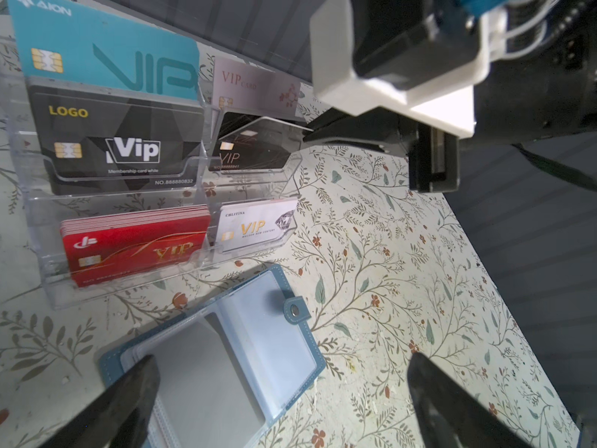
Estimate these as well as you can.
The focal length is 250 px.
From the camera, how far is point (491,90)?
5.3 in

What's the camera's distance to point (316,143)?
7.9 in

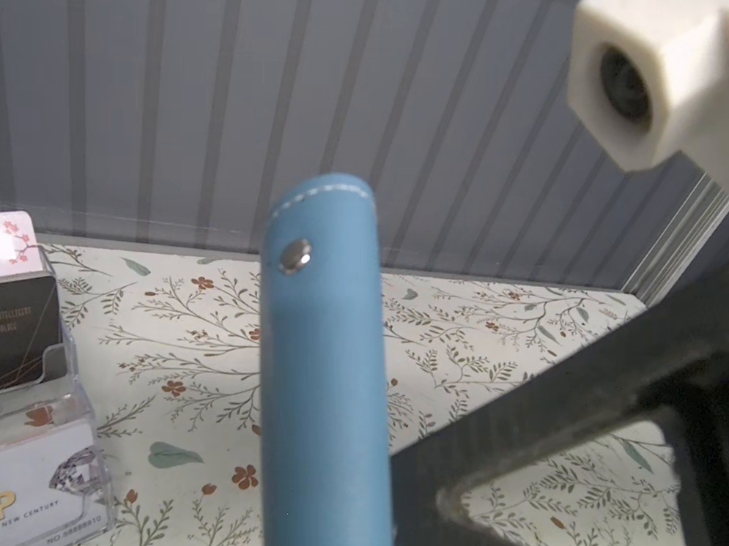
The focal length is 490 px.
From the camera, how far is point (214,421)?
12.2 in

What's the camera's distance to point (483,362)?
18.6 in

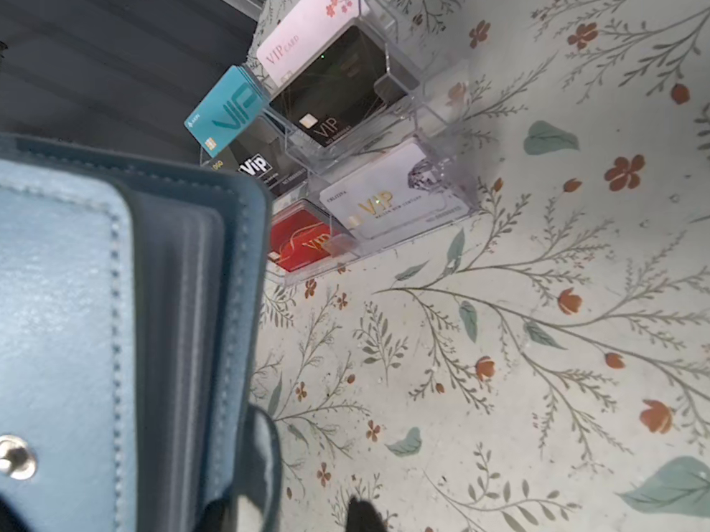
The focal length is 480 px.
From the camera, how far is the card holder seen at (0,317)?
2.9 in

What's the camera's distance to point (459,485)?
10.4 in

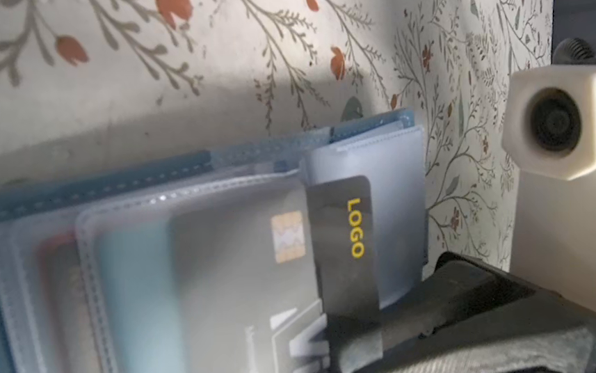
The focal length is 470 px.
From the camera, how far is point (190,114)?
5.0 in

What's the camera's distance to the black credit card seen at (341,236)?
4.9 in

